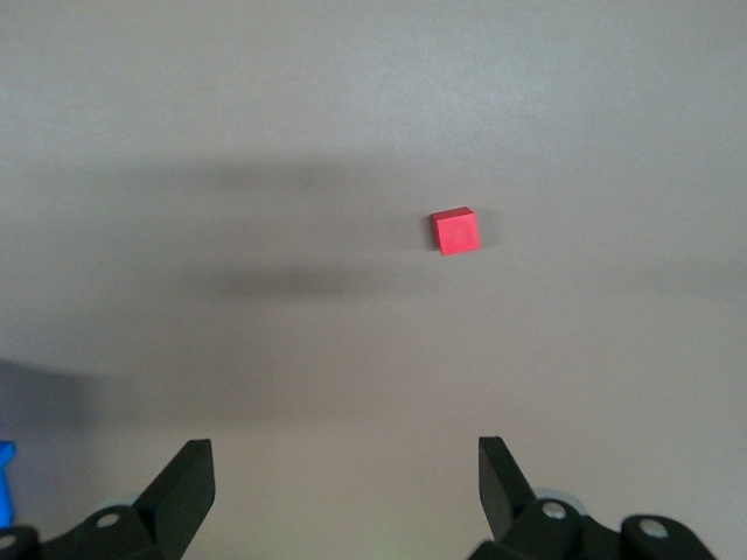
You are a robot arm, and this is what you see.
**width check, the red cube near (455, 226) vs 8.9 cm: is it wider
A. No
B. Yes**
A. No

